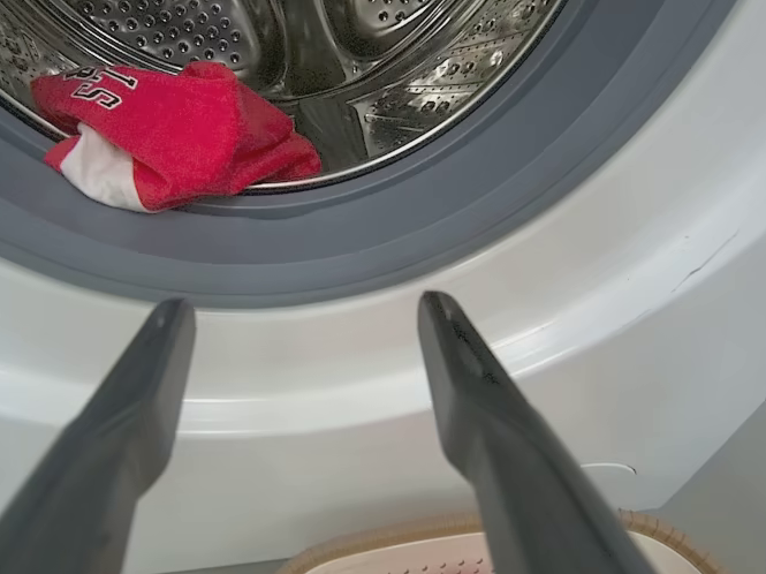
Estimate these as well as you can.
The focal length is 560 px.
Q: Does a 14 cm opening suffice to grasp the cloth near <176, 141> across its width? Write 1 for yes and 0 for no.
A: 1
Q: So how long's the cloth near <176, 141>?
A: 11.8 cm
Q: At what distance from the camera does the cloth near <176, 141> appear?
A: 25.4 cm
